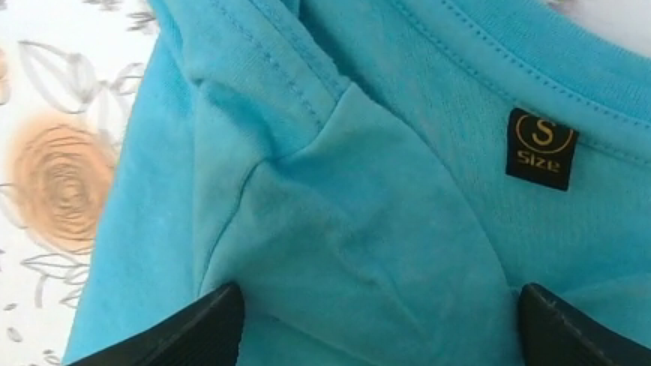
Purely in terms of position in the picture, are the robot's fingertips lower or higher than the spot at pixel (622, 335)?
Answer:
higher
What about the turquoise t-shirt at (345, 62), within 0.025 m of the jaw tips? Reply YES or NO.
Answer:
NO
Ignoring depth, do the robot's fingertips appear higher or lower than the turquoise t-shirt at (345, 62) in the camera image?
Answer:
lower
